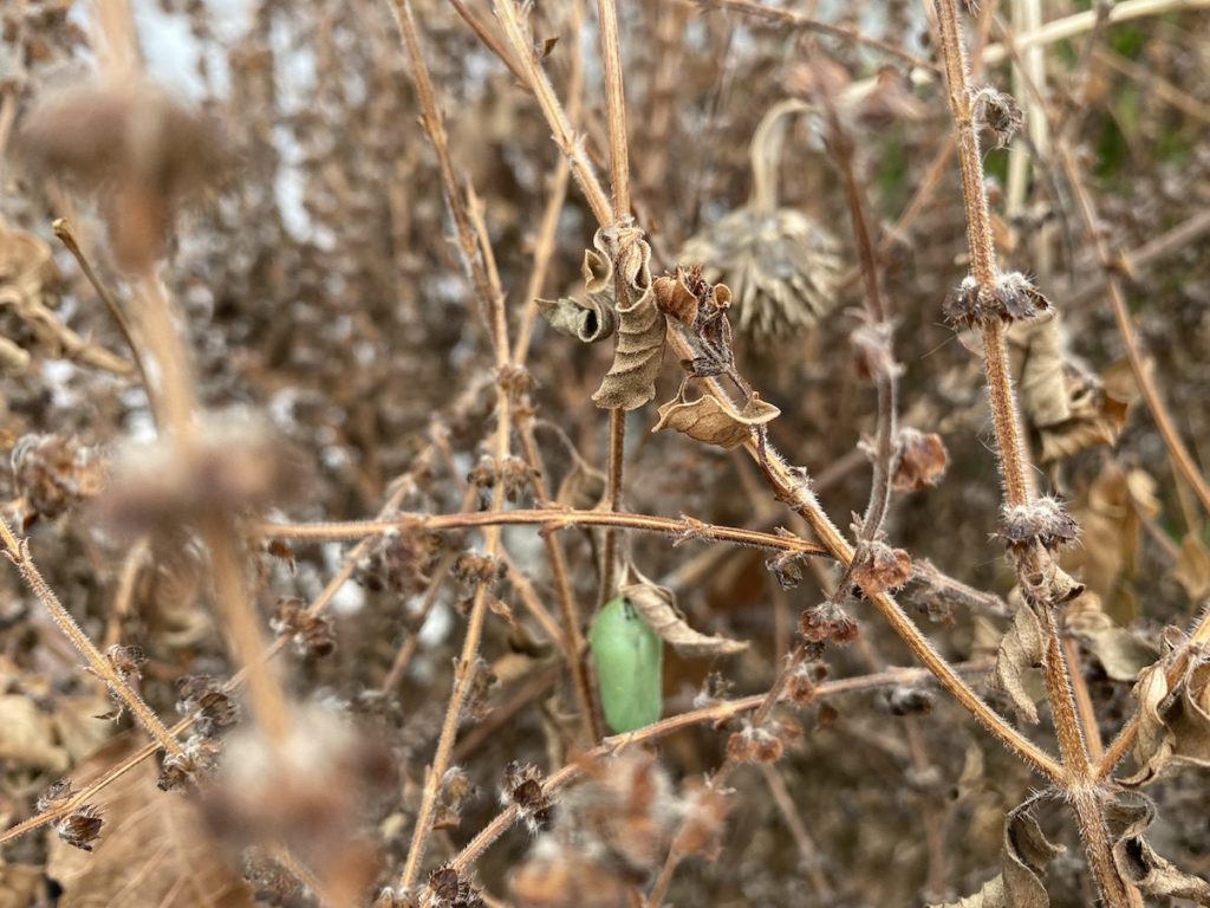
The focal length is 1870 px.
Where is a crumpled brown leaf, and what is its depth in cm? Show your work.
Pixel: (631, 322)
Edge pixels: (628, 228), (633, 407)
Apparent size = sqrt((633 - 628)**2 + (407 - 228)**2) = 179 px
Real size ~ 3.4 cm
Distance = focal length * real size / apparent size = 1870 * 3.4 / 179 = 35.5 cm
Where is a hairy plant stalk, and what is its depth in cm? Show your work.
Pixel: (544, 521)
Edge pixels: (253, 526), (824, 551)
Apparent size = sqrt((824 - 253)**2 + (551 - 526)**2) = 572 px
Real size ~ 11.0 cm
Distance = focal length * real size / apparent size = 1870 * 11.0 / 572 = 36.0 cm
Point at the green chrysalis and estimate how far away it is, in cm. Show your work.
Pixel: (626, 666)
Edge pixels: (617, 598), (637, 727)
Apparent size = sqrt((637 - 617)**2 + (727 - 598)**2) = 131 px
Real size ~ 2.8 cm
Distance = focal length * real size / apparent size = 1870 * 2.8 / 131 = 40.0 cm
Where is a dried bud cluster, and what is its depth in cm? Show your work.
Pixel: (995, 300)
Edge pixels: (942, 306), (1049, 300)
Apparent size = sqrt((1049 - 942)**2 + (306 - 300)**2) = 107 px
Real size ~ 2.1 cm
Distance = focal length * real size / apparent size = 1870 * 2.1 / 107 = 36.7 cm
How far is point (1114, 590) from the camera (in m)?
0.471
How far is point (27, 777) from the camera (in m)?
0.457
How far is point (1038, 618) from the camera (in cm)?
36.5
